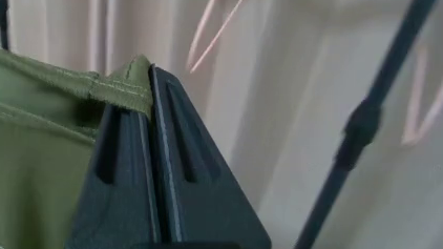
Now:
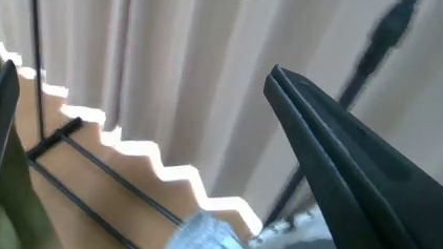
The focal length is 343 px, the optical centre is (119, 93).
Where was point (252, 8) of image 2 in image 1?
[225, 87]
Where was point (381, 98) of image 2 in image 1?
[363, 168]
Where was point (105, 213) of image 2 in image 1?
out of view
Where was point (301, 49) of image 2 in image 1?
[278, 124]
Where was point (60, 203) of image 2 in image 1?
out of view
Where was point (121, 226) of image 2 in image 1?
out of view
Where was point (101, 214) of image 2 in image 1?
out of view
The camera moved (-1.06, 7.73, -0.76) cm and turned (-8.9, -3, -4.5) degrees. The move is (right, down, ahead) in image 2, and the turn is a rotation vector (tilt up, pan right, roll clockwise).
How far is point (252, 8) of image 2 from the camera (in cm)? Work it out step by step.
In image 1: (225, 87)
Lens distortion: small
Corrected for the turn = (225, 87) rotated by (8.9, 3, 4.5) degrees = (249, 42)
Parallax in y = 42 − 8 = 34 px
Pixels from centre = 42 − 93 = -51 px
Depth = (focal length × move down − pixels from centre × move ahead) ÷ parallax = (343 × 7.73 − (-51) × (-0.76)) ÷ 34 = (2651.39 − 38.76) ÷ 34 = 2612.63 ÷ 34 = 76.8 cm
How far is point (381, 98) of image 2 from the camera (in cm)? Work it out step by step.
In image 1: (363, 168)
Lens distortion: too large to triangulate
Depth ≈ 69.4 cm
